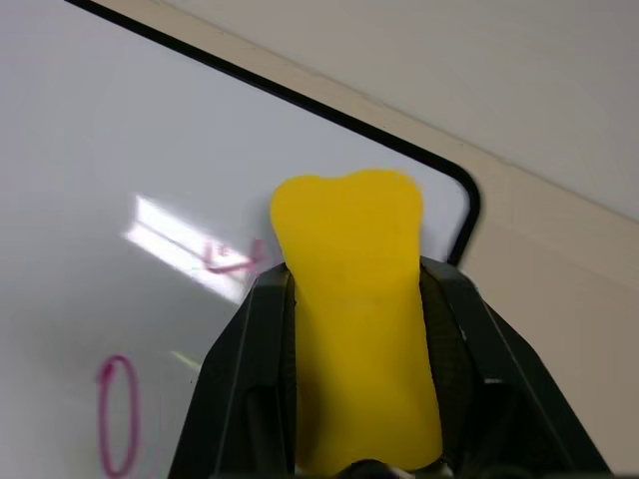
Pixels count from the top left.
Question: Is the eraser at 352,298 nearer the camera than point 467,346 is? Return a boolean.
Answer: False

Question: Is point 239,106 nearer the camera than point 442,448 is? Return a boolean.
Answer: False

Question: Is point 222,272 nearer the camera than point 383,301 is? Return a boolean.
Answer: False

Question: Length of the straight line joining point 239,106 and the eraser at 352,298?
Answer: ~0.073 meters

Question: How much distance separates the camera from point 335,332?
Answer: Roughly 0.087 meters from the viewpoint.

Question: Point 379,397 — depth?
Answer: It's about 0.082 meters away.

